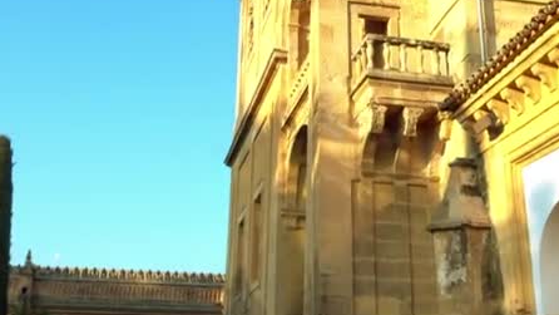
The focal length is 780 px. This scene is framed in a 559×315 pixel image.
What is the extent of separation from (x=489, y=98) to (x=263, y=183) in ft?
29.2

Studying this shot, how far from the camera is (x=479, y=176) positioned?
36.7ft

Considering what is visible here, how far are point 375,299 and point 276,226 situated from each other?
14.7 feet

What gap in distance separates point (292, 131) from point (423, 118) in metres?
4.09

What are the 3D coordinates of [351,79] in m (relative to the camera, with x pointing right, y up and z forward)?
(1.25, 1.34, 13.48)

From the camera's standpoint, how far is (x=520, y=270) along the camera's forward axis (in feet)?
32.5

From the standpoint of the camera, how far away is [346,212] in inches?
501

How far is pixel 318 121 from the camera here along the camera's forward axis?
515 inches

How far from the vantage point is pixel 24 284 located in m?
31.6

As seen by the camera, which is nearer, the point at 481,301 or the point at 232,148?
the point at 481,301

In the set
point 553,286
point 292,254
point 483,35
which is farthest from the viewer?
point 292,254

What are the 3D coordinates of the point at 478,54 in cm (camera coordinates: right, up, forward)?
(315, 163, 1233)

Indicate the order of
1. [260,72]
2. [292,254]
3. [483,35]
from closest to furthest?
[483,35], [292,254], [260,72]

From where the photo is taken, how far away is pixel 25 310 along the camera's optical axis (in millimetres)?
18749

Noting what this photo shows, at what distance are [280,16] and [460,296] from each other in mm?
9854

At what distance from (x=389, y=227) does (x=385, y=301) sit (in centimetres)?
122

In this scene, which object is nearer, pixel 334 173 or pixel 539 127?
pixel 539 127

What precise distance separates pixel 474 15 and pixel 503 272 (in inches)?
180

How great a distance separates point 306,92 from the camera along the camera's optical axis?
14845 millimetres

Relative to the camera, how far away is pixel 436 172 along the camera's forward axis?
43.0ft

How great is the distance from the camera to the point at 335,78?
13424 millimetres

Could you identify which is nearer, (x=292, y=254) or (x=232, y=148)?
(x=292, y=254)

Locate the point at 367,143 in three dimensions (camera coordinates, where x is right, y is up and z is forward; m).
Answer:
(1.45, 0.23, 12.82)
